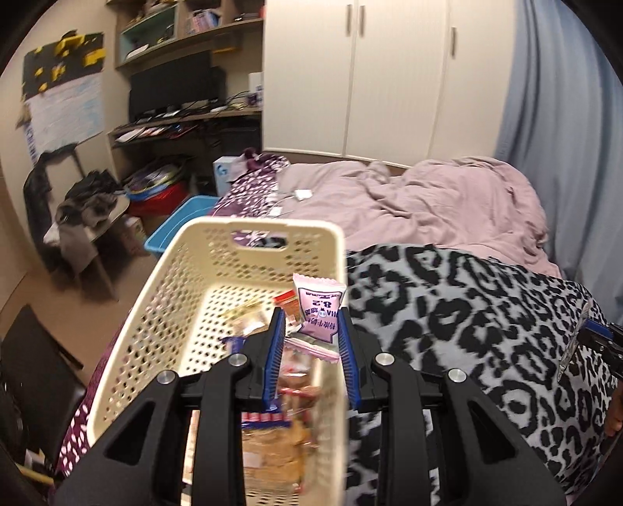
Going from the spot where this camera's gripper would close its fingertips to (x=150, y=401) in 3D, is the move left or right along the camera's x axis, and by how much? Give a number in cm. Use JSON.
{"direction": "left", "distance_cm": 4.9}

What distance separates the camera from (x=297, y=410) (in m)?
0.169

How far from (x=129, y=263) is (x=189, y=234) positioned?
4.808 ft

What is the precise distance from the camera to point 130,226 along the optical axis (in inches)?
48.88

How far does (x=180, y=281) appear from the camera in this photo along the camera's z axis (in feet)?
0.836

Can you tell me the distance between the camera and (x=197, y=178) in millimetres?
1415

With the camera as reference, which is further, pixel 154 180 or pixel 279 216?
pixel 154 180

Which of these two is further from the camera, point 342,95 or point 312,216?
point 342,95

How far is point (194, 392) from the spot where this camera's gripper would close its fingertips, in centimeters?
7.7

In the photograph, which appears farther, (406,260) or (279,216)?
(279,216)

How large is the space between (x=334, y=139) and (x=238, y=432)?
50.36 inches

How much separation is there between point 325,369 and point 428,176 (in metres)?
0.956

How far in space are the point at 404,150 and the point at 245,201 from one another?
2.757 feet

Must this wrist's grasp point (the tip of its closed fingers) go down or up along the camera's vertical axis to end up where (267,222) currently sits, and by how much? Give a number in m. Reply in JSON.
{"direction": "up", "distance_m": 0.073}

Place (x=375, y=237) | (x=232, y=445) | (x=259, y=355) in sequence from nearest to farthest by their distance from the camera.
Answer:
(x=232, y=445) → (x=259, y=355) → (x=375, y=237)

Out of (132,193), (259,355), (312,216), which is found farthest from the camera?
(132,193)

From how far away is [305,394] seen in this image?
0.181 meters

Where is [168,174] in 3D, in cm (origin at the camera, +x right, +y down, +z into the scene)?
(-95.2, -53.9, 134.8)

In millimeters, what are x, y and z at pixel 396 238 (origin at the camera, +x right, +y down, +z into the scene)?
(223, -43, 589)

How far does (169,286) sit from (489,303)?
1.321 ft

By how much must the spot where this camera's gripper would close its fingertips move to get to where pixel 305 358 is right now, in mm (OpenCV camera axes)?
(-3, 59, 73)

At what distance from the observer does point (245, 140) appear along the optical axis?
121.6 centimetres

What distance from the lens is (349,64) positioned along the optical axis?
0.865 m

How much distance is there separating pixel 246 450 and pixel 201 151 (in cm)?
205.1

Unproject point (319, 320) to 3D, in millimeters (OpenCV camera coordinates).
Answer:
(5, 34, 122)

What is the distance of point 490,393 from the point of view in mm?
161

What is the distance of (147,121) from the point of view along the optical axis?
128.8cm
